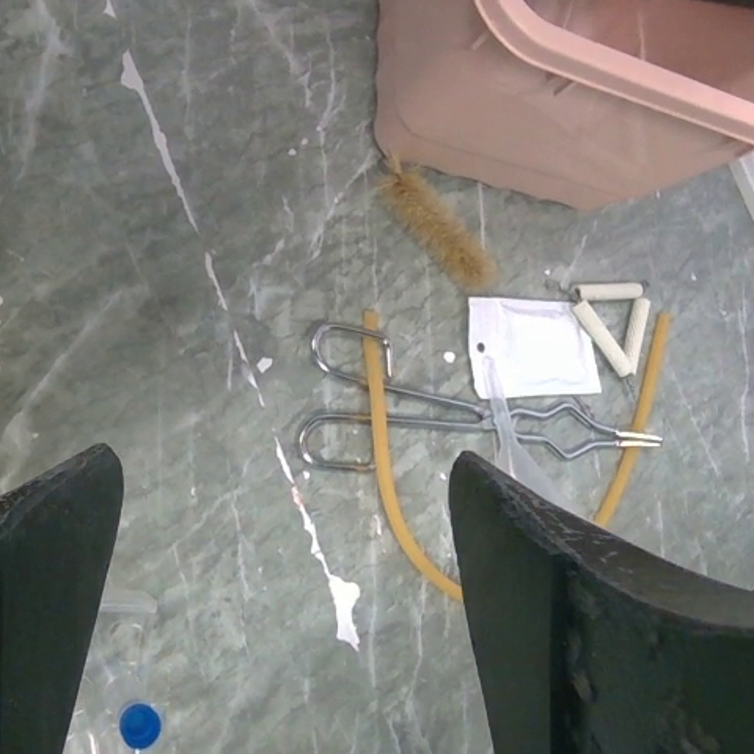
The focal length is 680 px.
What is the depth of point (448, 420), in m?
0.383
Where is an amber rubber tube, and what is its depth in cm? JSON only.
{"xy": [374, 373], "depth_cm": 36.0}
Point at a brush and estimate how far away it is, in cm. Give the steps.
Position in the image: (426, 215)
Edge pixels: (388, 173), (487, 288)
Span in pixels = √((487 − 388)² + (288 − 173)²) = 152 px
True span ≈ 9.1 cm
Depth = focal length × true span ÷ span in pixels = 680 × 9.1 ÷ 152 = 40.7 cm
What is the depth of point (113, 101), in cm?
34.1
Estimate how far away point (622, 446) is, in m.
0.430
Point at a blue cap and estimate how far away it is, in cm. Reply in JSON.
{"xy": [139, 718], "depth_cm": 22.6}
